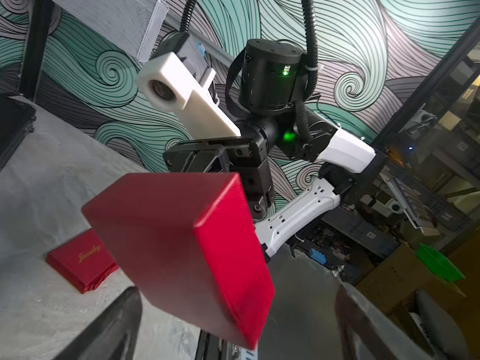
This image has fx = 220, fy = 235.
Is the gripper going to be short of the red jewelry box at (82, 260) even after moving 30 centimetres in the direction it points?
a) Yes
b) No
b
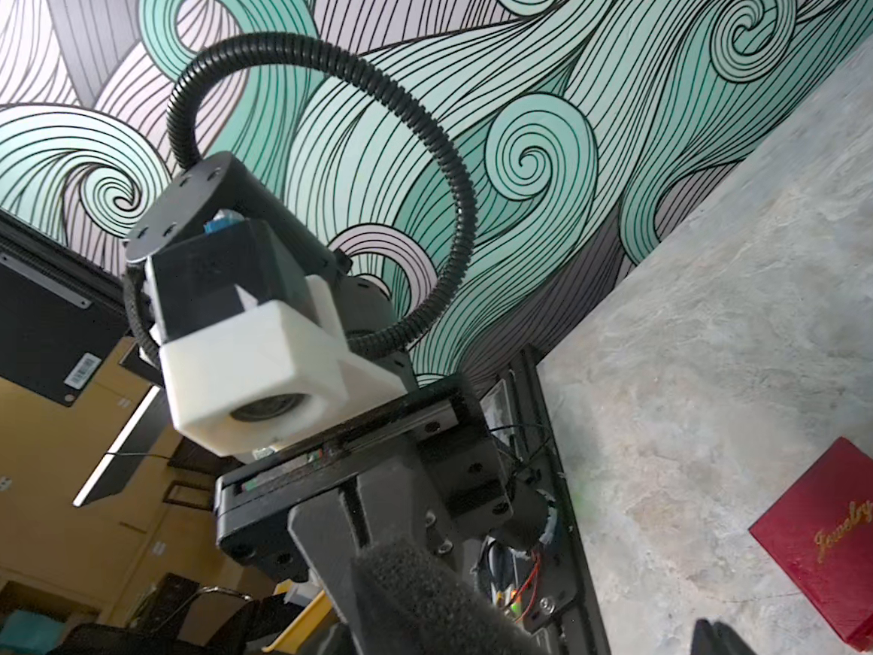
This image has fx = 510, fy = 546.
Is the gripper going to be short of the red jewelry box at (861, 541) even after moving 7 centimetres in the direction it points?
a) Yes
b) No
a
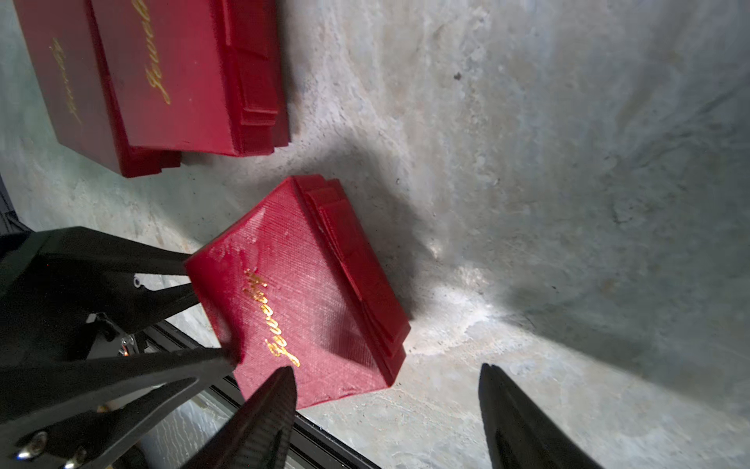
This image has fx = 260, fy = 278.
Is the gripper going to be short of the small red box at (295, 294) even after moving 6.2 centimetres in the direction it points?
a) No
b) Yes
a
